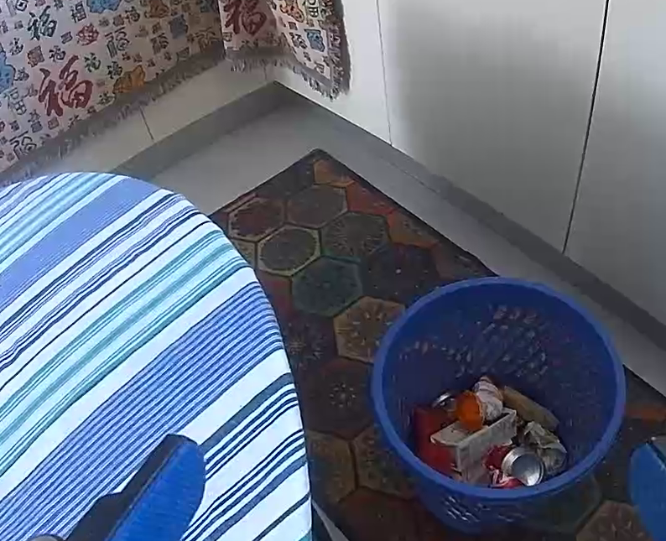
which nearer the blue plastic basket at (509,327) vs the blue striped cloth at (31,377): The blue striped cloth
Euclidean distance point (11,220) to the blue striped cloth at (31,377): 21.1 cm
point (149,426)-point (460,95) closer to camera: Point (149,426)
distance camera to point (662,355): 64.4 cm
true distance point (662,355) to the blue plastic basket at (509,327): 31.3 cm
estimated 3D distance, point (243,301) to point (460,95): 56.5 cm
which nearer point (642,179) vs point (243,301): Point (243,301)
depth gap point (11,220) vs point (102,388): 14.8 cm
